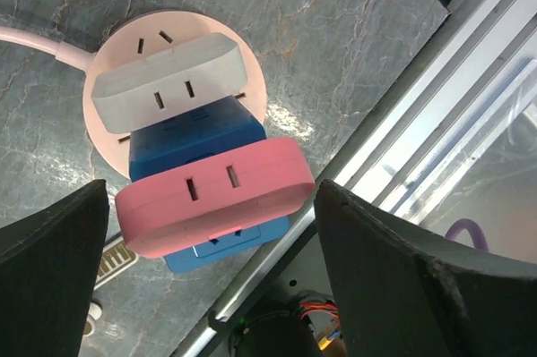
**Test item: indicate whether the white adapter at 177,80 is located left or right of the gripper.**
left

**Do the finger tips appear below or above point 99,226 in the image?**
Above.

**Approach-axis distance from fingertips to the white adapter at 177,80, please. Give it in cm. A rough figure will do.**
3

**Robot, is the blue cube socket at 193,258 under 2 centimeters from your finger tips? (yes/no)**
No.

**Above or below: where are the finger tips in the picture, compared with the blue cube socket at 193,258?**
Above.

